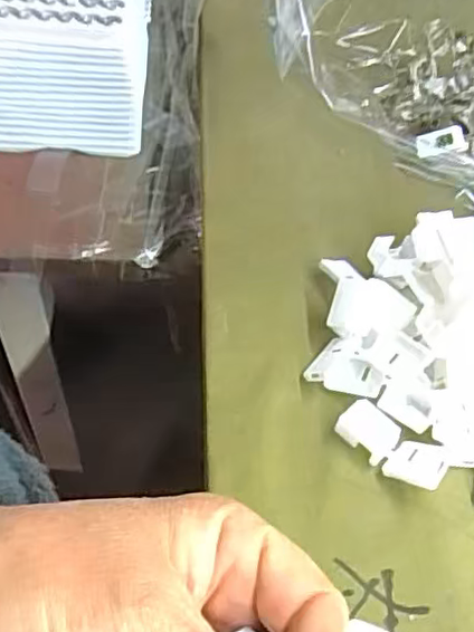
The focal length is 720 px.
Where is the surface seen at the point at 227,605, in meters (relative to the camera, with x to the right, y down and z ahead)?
(-0.002, 0.081, 0.195)

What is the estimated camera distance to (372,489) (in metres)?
0.306

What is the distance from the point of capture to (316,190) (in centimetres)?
41.8

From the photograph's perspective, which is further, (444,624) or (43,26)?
(43,26)

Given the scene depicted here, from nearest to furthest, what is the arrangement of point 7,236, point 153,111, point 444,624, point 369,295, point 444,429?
point 444,624
point 444,429
point 369,295
point 7,236
point 153,111

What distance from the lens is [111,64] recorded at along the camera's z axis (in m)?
0.434

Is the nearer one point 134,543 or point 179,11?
point 134,543

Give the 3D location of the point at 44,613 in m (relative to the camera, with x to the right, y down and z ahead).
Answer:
(-0.045, 0.071, 0.170)

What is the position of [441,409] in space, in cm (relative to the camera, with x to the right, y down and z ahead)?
(9.3, 4.3, 31.8)

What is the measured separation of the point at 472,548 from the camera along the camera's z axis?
29.1cm

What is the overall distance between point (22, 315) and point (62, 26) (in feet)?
0.759

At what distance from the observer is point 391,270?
1.186 feet

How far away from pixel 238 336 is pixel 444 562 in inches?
5.57

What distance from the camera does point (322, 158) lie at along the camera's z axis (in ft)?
1.414

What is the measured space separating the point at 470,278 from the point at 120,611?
0.226m

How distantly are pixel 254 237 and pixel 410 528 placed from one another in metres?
0.176

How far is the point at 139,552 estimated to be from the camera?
7.31 inches

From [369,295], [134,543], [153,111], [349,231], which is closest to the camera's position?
[134,543]

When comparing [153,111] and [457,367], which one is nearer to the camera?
[457,367]

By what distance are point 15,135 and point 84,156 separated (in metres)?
0.043

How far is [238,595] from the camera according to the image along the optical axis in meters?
0.194

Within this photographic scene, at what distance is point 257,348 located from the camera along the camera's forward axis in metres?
0.351
